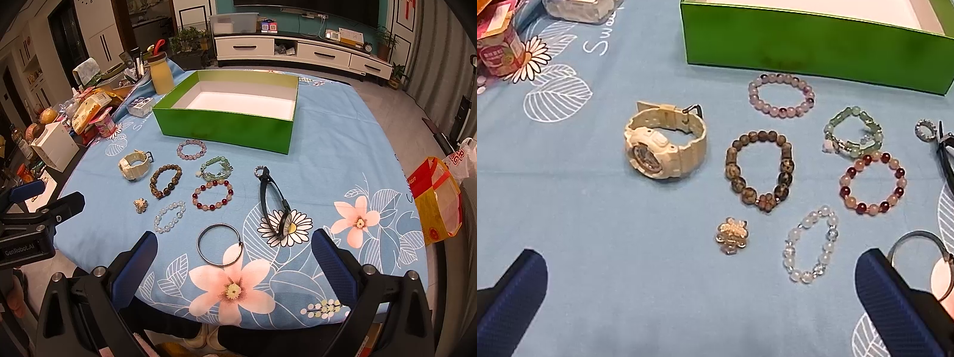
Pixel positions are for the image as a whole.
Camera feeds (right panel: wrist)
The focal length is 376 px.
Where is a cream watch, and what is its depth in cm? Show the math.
Location: (663, 145)
Edges: (625, 138), (707, 146)
Apparent size = √((707 - 625)² + (146 - 138)²) = 82 px
Real size ≈ 6.1 cm
Distance = focal length · real size / apparent size = 376 · 6.1 / 82 = 28.0 cm
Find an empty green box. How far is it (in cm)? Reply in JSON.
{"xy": [822, 51], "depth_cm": 32.0}
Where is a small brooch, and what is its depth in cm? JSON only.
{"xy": [732, 236], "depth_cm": 25.1}
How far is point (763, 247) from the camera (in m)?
0.256
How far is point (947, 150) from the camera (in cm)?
29.1
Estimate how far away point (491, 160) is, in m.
0.311
